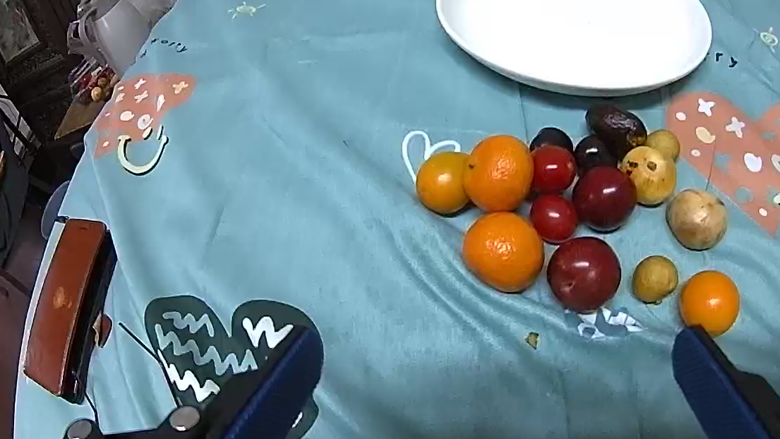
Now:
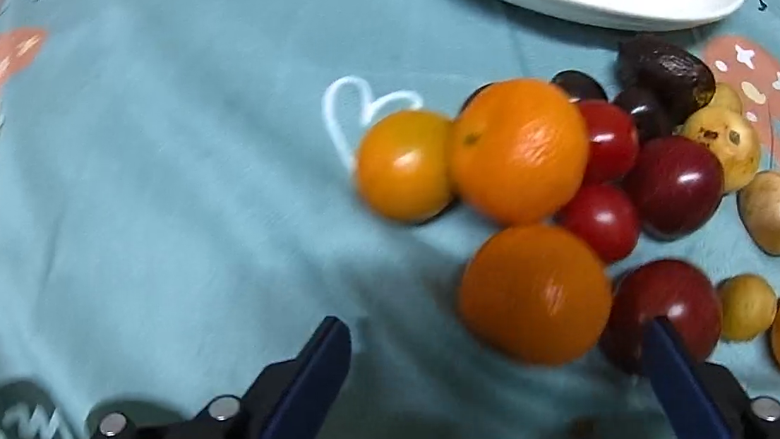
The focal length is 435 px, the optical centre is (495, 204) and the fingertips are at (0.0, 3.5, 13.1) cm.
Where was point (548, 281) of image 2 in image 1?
[501, 241]
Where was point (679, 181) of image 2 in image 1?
[603, 193]
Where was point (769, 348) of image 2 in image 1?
[678, 310]
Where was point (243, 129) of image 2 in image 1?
[353, 159]
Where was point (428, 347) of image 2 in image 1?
[446, 280]
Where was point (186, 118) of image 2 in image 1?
[316, 151]
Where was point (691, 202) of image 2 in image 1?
[610, 207]
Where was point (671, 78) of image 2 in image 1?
[610, 129]
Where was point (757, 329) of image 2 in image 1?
[660, 292]
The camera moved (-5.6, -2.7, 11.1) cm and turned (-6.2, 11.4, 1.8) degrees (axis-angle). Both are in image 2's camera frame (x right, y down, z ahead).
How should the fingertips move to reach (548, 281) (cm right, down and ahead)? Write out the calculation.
Same point in image 1: (501, 241)
Lens distortion: small
With the camera's turn undone = (501, 241) rotated by (6.2, -11.4, -1.8) degrees = (414, 195)
Parallax in x = 414 - 548 = -134 px
Pixels from centre = 414 - 495 = -81 px
Depth = (focal length * move right - pixels from centre * move ahead) / parallax = (435 * (-5.6) - (-81) * 11.1) / (-134) = (-2436 - (-899.1)) / (-134) = -1536.9 / (-134) = 11.5 cm
Right of the camera = (x - centre x) * depth / focal length = (548 - 495) * 11.5 / 435 = 1.4 cm
Down from the camera = (y - centre y) * depth / focal length = (281 - 204) * 11.5 / 435 = 2.0 cm
From the fingertips = (right, down, depth) - fingertips = (1.4, 2.0, 11.5) - (0.0, 3.5, 13.1) = (1.4, -1.5, -1.6) cm
Between the fingers? maybe
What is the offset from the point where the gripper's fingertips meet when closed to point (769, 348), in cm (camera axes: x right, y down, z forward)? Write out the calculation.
Same point in image 1: (678, 310)
Lens distortion: too large to triangulate
Estimated depth ~ 15.3 cm
Right of the camera ~ 11.8 cm
Down from the camera ~ 6.2 cm
From the fingertips = (right, down, depth) - fingertips = (11.8, 6.2, 15.3) - (0.0, 3.5, 13.1) = (11.8, 2.7, 2.2) cm
Between the fingers? no
